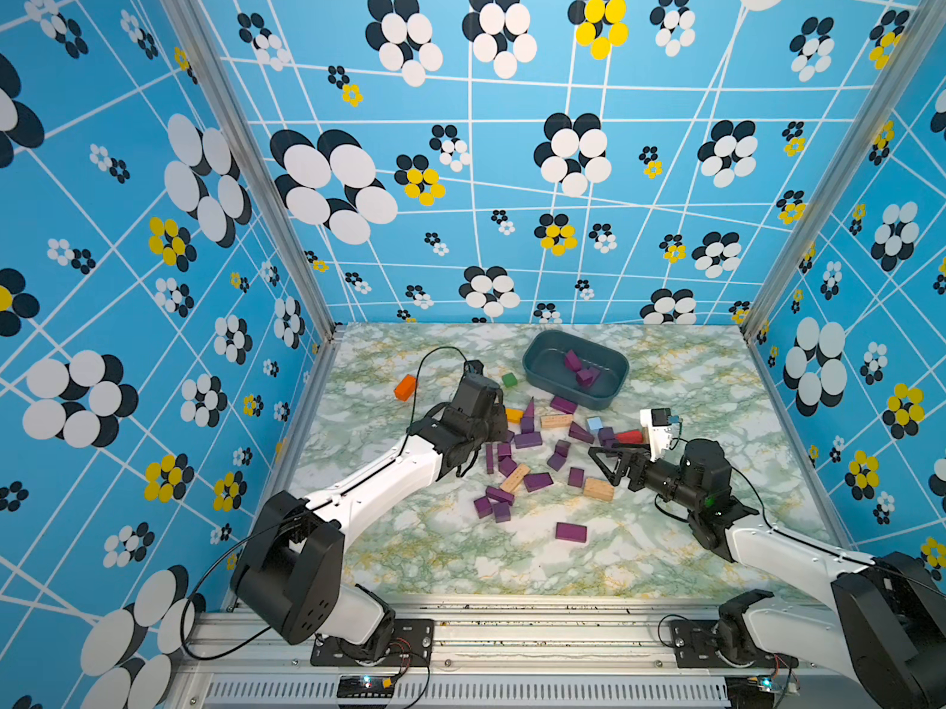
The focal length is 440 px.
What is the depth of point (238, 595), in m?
0.451
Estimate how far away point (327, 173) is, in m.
0.935
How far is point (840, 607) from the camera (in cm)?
44.6
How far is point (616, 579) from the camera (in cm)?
82.4
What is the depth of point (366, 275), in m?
1.135
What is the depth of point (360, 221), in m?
1.016
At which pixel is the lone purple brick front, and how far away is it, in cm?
(576, 532), 86.9 cm
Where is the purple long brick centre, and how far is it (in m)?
(534, 482), 0.925 m
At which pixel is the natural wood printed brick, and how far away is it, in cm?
(549, 421), 102.5 cm
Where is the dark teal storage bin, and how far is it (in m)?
(613, 365), 1.103 m
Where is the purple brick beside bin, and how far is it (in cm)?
(559, 404), 106.3 cm
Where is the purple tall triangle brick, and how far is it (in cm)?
(528, 428), 100.8 cm
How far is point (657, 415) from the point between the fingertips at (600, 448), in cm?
13.5
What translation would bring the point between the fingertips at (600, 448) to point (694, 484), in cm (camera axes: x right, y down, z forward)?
11.4, 2.6, -15.4
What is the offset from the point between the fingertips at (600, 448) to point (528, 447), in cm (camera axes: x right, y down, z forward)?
-13.0, 2.7, 16.3
